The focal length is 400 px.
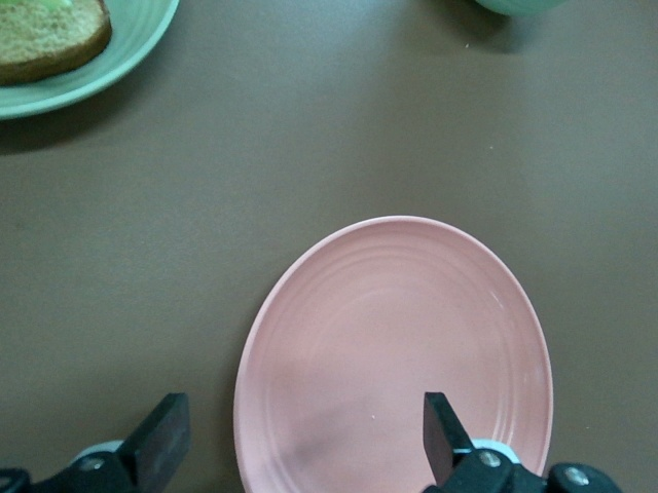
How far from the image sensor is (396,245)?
23.5cm

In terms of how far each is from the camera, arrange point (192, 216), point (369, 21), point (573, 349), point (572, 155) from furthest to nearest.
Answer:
point (572, 155) > point (573, 349) > point (369, 21) > point (192, 216)

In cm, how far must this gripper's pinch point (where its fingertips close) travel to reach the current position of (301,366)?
5.0

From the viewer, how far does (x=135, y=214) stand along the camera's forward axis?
19.9cm

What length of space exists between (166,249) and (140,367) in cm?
5.8

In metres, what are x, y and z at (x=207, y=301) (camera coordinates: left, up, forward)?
(0.065, -0.026, 0.205)

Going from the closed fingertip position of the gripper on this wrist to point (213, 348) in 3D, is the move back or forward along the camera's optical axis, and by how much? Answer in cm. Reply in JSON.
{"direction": "forward", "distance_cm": 3.9}

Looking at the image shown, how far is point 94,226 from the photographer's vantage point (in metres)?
0.192

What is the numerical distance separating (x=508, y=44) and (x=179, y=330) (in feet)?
1.075

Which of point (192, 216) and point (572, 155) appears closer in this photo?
point (192, 216)

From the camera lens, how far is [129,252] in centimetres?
19.5

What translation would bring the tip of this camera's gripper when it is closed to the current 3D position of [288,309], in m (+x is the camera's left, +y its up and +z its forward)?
(0.012, 0.032, 0.042)

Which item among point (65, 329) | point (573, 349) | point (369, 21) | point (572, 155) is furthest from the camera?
point (572, 155)

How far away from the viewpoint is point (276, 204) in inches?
8.97

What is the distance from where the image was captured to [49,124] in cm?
19.2

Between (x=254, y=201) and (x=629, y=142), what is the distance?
0.354 meters

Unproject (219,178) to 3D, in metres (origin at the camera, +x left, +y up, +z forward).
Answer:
(0.062, 0.040, 0.218)

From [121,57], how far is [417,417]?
0.253 metres

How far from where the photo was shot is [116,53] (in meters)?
0.197

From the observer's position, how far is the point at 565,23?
0.356m

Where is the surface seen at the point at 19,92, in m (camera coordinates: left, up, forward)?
(0.144, 0.073, 0.181)

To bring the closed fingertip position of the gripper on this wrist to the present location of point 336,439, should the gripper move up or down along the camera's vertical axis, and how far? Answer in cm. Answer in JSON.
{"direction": "down", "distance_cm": 4.0}

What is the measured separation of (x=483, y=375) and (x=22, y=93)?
29.4cm

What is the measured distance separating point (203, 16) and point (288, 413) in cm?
22.8

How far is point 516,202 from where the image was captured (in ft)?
0.976

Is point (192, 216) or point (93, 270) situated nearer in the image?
point (93, 270)
